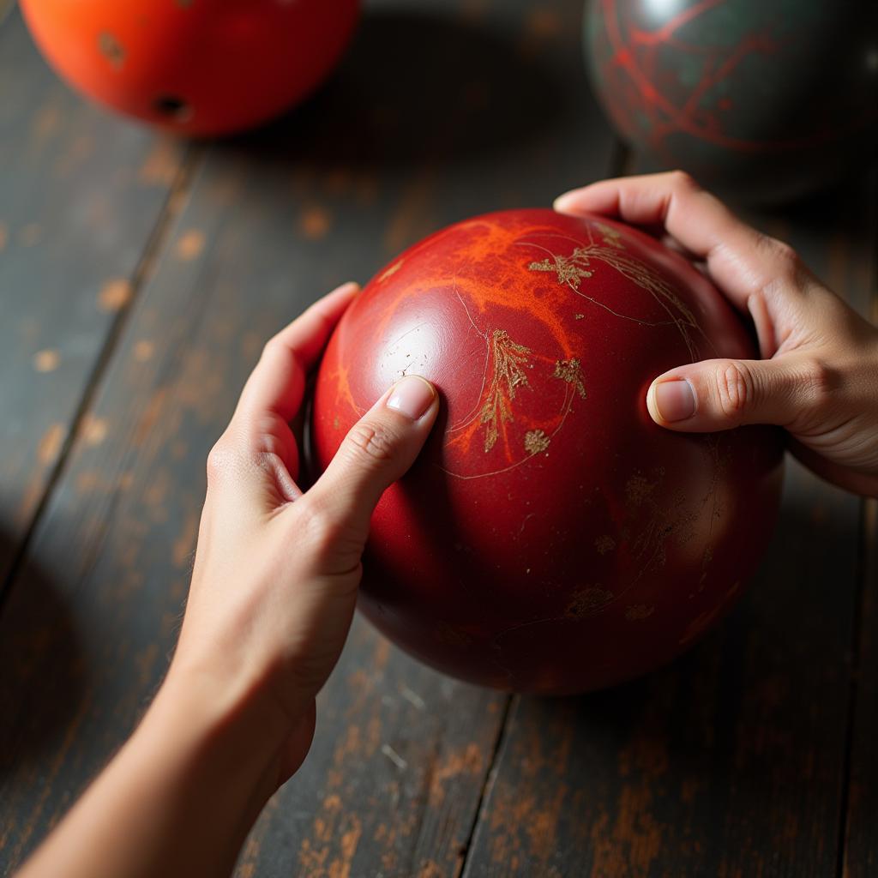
Input: At what distance from the camera does the surface at (589, 413) appear? Answer in m. No need to be exact.
Output: 0.62m
Input: Along the viewing direction, how far away is the red bowling ball at (547, 452)? Answer in m. No need to be exact.
Output: 0.62m
Input: How much further from the camera does the surface at (481, 703) appear to be than the surface at (699, 599)? Answer in m. No need to be exact.
Output: 0.12m
